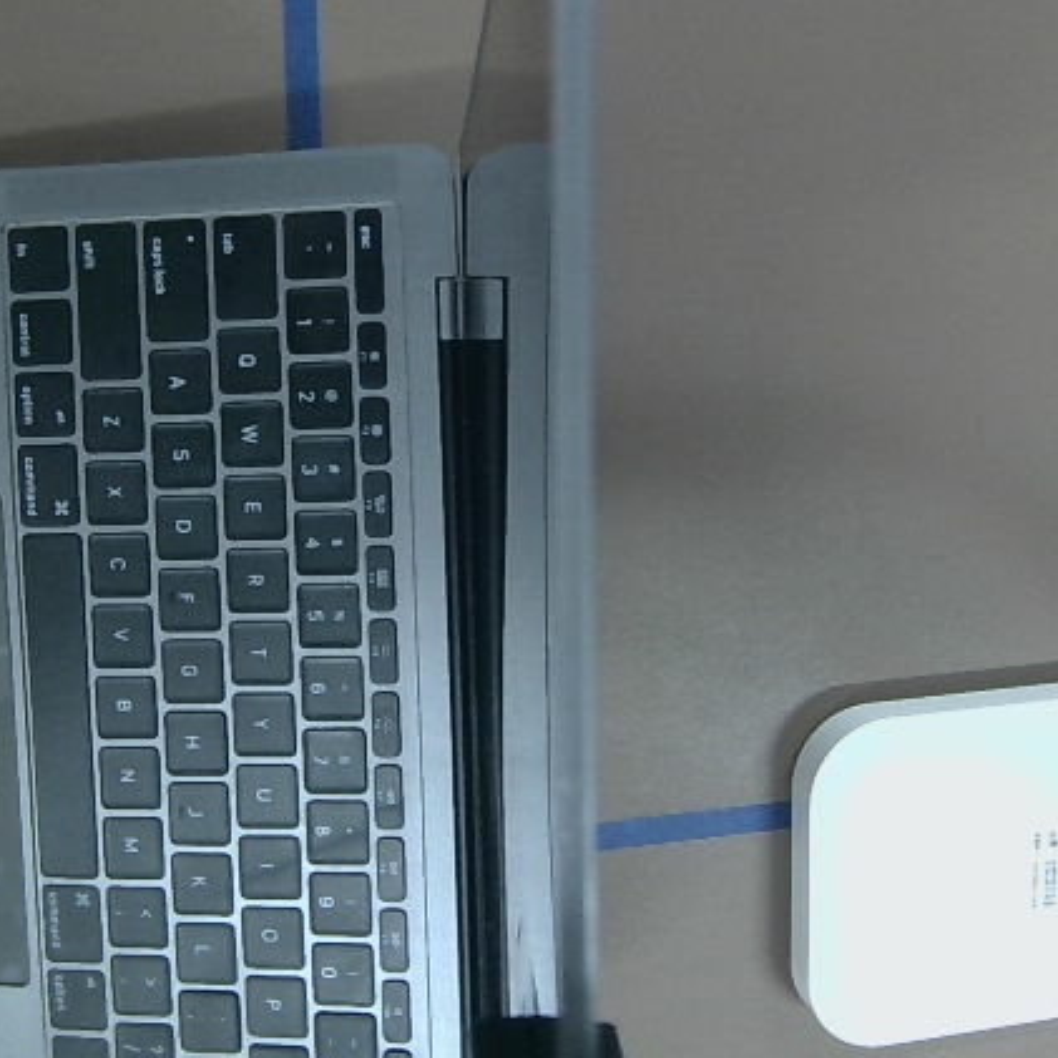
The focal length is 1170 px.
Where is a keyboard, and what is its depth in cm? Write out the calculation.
Location: (207, 378)
Opposite edges: (27, 645), (409, 631)
Size in pixels = sqrt((409 - 27)^2 + (645 - 631)^2) = 382 px
True size: about 10.9 cm
Depth = focal length * true size / size in pixels = 1170 * 10.9 / 382 = 33.4 cm
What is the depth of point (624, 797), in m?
0.387
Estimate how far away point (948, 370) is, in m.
0.385
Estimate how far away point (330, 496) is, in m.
0.320
